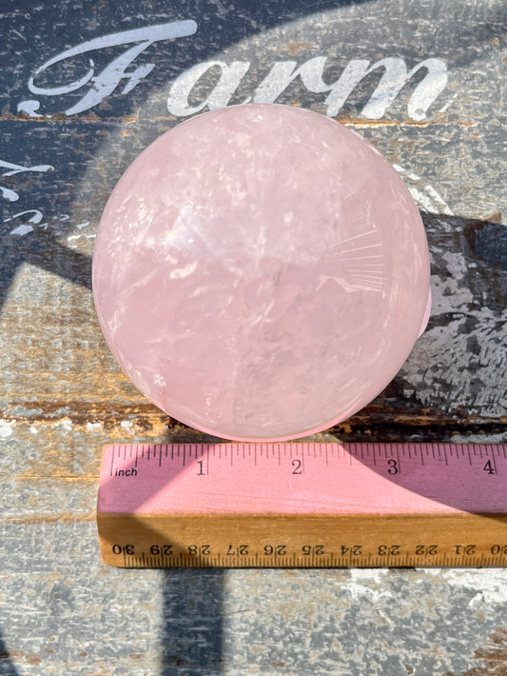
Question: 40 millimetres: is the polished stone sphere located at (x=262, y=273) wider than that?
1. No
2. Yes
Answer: 2

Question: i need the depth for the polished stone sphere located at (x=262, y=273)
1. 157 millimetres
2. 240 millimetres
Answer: 2

